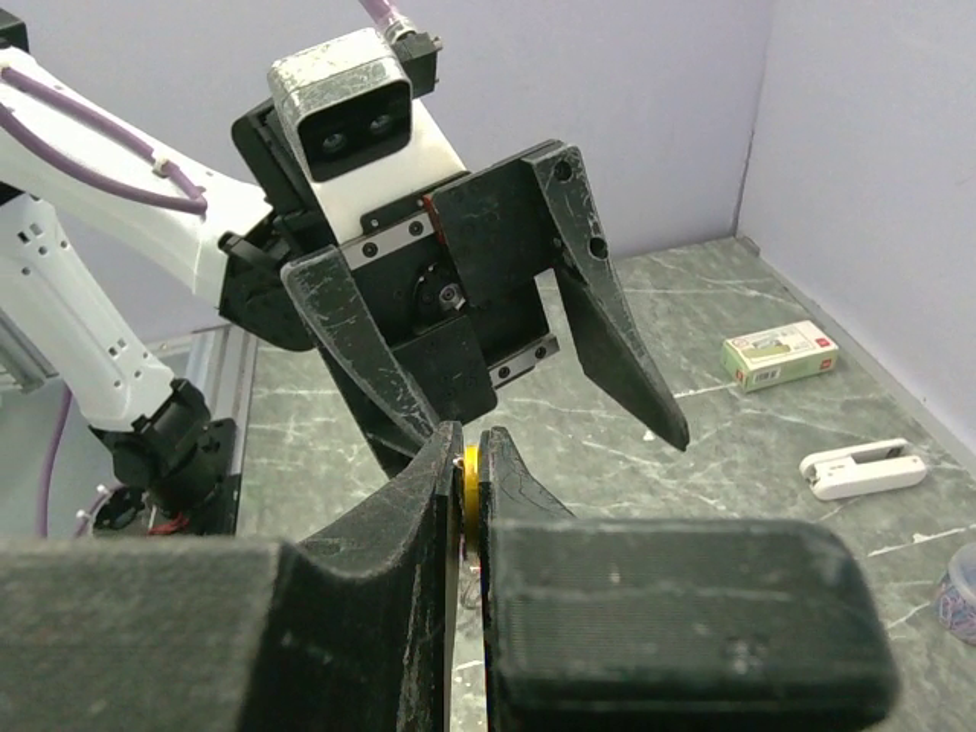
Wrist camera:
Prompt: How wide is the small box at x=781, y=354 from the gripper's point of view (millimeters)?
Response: about 63 mm

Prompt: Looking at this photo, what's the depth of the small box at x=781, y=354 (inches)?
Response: about 25.8 in

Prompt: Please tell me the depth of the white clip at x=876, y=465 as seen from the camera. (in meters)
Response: about 0.550 m

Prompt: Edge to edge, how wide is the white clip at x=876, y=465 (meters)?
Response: about 0.043 m

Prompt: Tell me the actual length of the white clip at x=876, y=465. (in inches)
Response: about 4.1 in

